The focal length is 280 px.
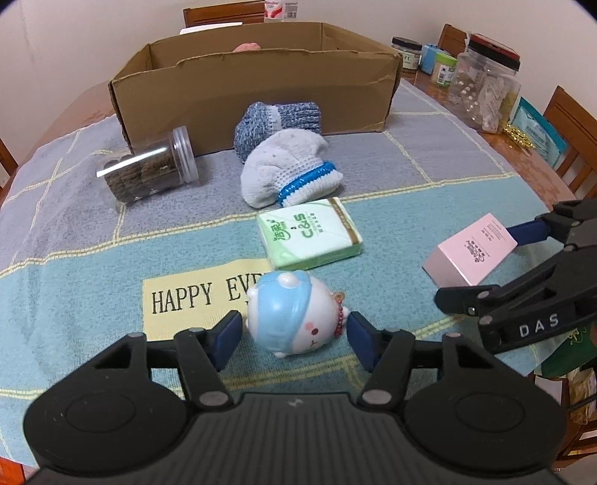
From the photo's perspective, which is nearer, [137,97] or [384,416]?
[384,416]

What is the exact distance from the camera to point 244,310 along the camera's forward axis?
0.172 meters

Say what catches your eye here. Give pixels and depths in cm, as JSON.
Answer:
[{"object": "cardboard box", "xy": [258, 93], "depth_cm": 22.7}]

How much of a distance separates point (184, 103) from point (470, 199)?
295 mm

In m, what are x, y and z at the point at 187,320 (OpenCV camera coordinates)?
(-0.070, 0.045, 0.166)

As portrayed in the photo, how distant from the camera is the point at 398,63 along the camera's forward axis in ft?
0.770

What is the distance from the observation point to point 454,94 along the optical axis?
36.3cm

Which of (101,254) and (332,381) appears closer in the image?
(332,381)

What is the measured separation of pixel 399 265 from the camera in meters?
0.196

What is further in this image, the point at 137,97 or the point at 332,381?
the point at 137,97

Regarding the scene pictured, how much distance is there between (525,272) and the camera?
19.1 centimetres

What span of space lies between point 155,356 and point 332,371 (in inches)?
3.95

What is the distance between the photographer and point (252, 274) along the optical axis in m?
0.187

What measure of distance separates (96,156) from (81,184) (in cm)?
5.0

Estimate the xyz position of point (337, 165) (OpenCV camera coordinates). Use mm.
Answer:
(41, -83, 263)

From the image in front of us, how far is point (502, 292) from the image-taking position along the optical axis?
114 mm

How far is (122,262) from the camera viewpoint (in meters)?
0.190

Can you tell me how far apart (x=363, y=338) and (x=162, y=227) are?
180mm
